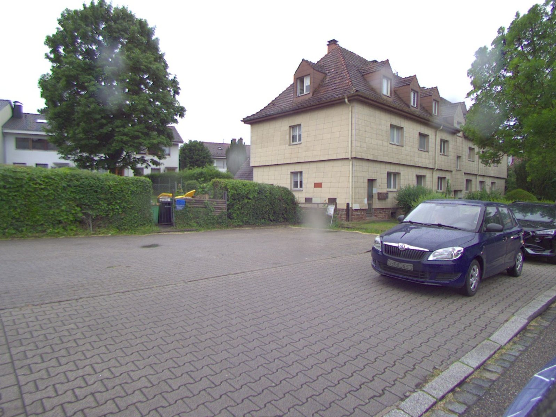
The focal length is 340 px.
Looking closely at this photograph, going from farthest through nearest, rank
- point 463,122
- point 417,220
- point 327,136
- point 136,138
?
point 136,138 > point 327,136 > point 463,122 > point 417,220

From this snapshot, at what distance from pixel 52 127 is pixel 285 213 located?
69.2ft

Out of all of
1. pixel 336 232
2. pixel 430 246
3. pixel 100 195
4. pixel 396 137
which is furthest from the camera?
pixel 396 137

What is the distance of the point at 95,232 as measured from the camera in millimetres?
11352

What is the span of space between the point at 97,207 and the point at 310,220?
1006cm

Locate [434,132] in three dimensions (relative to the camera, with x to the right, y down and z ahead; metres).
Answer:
(10.59, -4.94, 23.69)

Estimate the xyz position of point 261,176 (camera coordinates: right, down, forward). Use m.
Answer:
(-1.06, -2.03, 22.63)

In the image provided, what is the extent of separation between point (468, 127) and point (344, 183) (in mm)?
6114

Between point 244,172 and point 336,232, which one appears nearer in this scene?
point 336,232

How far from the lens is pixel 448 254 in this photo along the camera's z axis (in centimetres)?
530

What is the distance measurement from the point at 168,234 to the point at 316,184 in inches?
379

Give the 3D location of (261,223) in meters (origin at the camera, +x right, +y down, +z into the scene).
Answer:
(-0.79, 0.68, 16.67)

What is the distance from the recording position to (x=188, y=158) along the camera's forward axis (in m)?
51.0

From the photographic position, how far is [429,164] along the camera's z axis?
2337 centimetres

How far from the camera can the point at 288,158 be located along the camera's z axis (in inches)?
813

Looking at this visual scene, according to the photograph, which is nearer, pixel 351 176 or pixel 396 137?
pixel 351 176

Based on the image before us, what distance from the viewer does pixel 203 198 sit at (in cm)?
1444

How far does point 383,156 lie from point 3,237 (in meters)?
17.0

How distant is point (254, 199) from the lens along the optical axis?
16.3 m

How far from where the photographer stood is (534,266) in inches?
323

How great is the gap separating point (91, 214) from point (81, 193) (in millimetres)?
755

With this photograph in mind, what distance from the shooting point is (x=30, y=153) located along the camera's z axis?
36631 mm

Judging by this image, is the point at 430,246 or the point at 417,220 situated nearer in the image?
the point at 430,246
